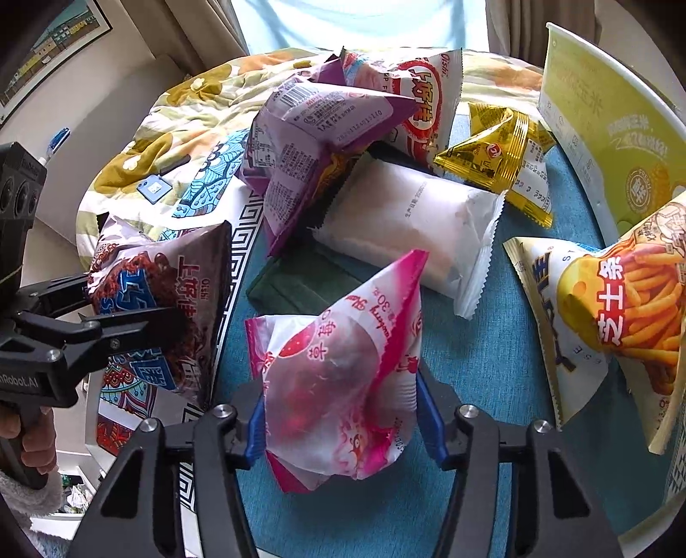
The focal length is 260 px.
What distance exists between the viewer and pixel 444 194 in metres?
0.125

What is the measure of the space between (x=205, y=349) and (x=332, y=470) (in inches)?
3.23

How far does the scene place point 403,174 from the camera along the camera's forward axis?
0.455 ft

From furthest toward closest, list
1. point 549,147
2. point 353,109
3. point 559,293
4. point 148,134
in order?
1. point 148,134
2. point 549,147
3. point 353,109
4. point 559,293

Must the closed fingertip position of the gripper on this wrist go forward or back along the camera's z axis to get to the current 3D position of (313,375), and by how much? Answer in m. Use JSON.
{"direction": "back", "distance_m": 0.049}

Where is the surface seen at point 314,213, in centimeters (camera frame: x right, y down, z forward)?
(-1.9, -4.7, 15.4)

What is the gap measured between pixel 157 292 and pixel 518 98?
84.0 cm

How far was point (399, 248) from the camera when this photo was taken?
0.127m

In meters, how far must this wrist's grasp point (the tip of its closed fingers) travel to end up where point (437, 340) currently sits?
0.049

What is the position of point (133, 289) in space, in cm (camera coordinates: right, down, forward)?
(-9.5, -0.1, 8.9)

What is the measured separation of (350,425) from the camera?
84mm

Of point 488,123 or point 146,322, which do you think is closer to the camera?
point 146,322

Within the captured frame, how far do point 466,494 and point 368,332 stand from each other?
5.5 centimetres

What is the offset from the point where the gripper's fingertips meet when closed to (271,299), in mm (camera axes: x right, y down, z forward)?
(-47, -32, 30)

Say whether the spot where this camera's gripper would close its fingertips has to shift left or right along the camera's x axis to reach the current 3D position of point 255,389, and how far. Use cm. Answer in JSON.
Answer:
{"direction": "left", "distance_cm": 3.3}

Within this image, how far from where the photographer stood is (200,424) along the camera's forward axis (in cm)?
6.5

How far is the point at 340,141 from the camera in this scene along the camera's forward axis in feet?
0.427

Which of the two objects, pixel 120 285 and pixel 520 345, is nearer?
pixel 120 285

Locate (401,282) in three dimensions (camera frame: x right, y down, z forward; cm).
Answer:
(1.8, -0.3, 8.2)

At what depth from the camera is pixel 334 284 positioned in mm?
149

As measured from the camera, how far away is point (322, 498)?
0.108 meters

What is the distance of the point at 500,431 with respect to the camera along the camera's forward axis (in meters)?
0.065

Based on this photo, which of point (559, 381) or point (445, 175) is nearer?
point (559, 381)

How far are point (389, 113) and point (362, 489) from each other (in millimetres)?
199

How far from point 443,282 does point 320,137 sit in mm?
102

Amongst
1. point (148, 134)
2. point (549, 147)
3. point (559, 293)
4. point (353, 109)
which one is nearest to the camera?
point (559, 293)

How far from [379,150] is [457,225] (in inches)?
4.28
